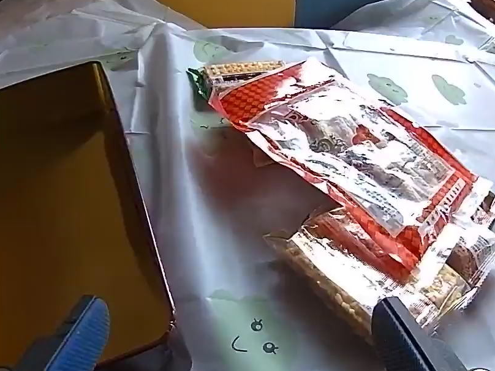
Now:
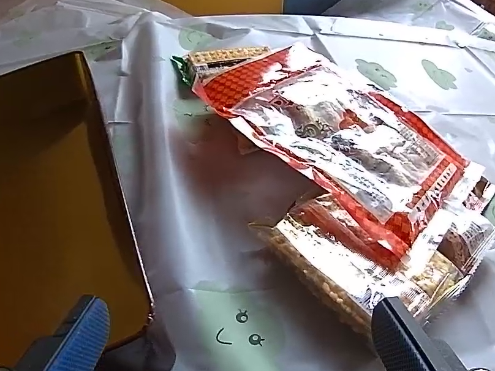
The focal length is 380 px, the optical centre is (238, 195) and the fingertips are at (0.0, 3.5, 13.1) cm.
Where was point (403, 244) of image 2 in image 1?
[413, 257]
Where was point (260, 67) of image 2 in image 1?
[275, 81]
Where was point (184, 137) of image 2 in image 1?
[201, 149]
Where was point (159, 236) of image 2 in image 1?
[176, 245]
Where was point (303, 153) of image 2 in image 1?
[317, 167]
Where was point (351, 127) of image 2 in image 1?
[364, 142]
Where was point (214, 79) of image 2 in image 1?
[230, 92]
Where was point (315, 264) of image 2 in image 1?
[328, 276]
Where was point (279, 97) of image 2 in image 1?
[293, 111]
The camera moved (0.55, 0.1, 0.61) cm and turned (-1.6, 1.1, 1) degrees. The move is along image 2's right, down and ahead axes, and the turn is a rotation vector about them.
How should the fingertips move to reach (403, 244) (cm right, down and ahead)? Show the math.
In image 1: (413, 257)
Lens distortion: too large to triangulate
Depth ≈ 20.5 cm
Right of the camera ≈ 9.6 cm
Down from the camera ≈ 2.9 cm
Offset = (right, down, depth) - fingertips = (9.6, 2.9, 20.5) - (0.0, 3.5, 13.1) = (9.6, -0.6, 7.4) cm
Would closing now pinch that exact spot? no
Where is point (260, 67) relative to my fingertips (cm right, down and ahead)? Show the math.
In image 1: (275, 81)
Lens distortion: small
Without the rotation = (275, 81) rotated by (1.6, -1.1, -1) degrees = (266, 69)
Parallax in x = 266 - 260 = 6 px, too small to triangulate
Depth ≈ 31.1 cm
Right of the camera ≈ 1.9 cm
Down from the camera ≈ -11.0 cm
Offset = (right, down, depth) - fingertips = (1.9, -11.0, 31.1) - (0.0, 3.5, 13.1) = (1.9, -14.5, 18.0) cm
Would closing now pinch that exact spot? no
